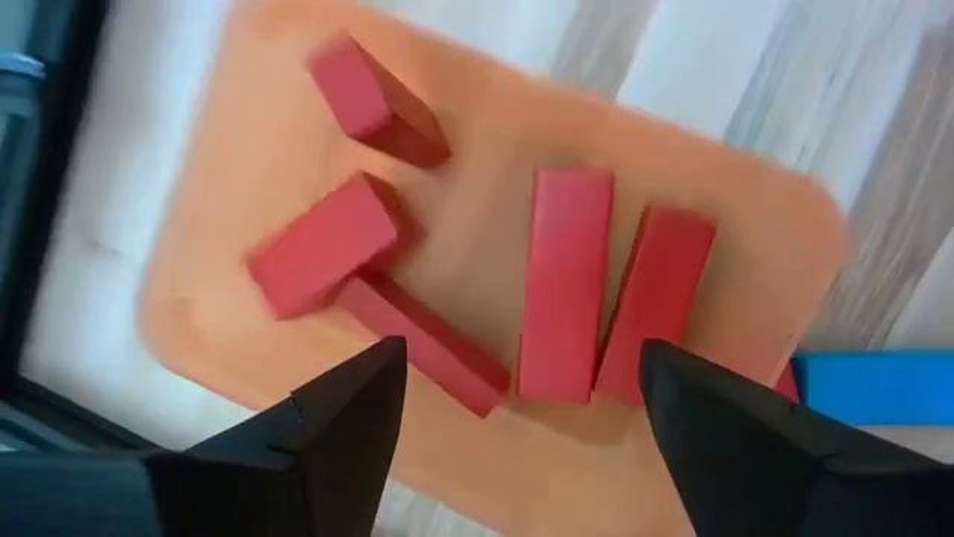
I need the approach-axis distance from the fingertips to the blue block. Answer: 5.2 cm or so.
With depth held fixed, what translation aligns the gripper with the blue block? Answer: Slide 13.2 cm right and 4.3 cm down.
